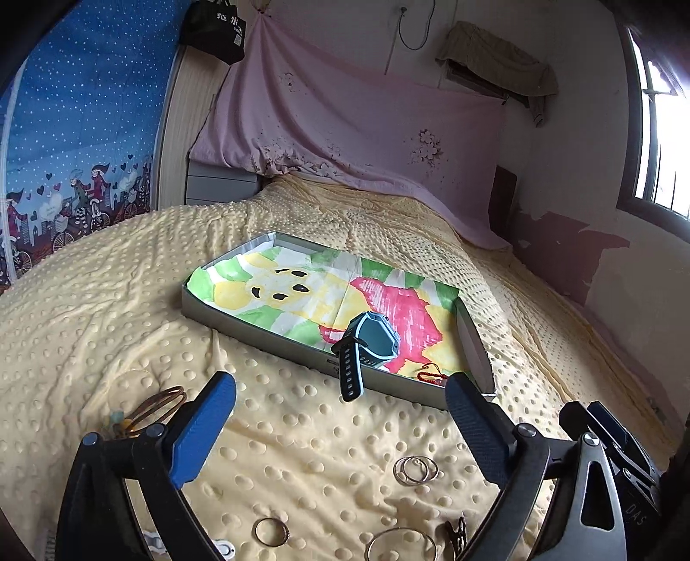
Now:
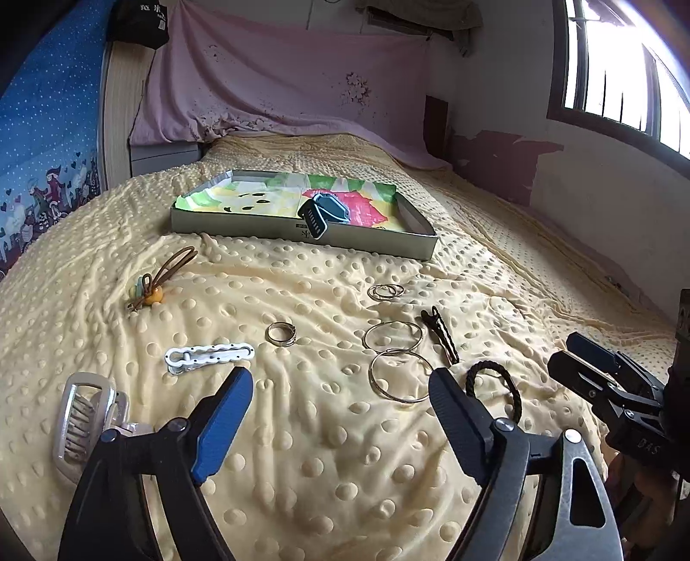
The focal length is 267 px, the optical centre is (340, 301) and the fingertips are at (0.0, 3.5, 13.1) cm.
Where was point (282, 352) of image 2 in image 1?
[267, 557]
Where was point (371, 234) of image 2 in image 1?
[416, 386]
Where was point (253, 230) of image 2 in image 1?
[274, 350]
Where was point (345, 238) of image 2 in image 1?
[384, 387]
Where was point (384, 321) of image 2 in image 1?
[399, 525]
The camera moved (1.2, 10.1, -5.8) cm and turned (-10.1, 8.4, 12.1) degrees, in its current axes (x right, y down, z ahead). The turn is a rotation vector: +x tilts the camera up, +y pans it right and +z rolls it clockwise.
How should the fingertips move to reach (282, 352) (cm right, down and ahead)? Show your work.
Same point in image 1: (267, 557)
Lens distortion: too large to triangulate
Depth by eye: about 17.0 cm
Right of the camera: about -3.8 cm
Down from the camera: about 3.4 cm
From the fingertips = (right, down, depth) - fingertips = (-3.8, 3.4, 17.0) - (0.0, 3.5, 13.1) = (-3.8, -0.1, 3.9) cm
Would closing now pinch that exact spot? no
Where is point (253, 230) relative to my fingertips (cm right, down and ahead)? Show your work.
Same point in image 1: (274, 350)
Lens distortion: too large to triangulate
Depth by eye: about 28.8 cm
Right of the camera: about -10.0 cm
Down from the camera: about -8.2 cm
From the fingertips = (right, down, depth) - fingertips = (-10.0, -8.2, 28.8) - (0.0, 3.5, 13.1) = (-10.0, -11.7, 15.7) cm
Would closing now pinch that exact spot? no
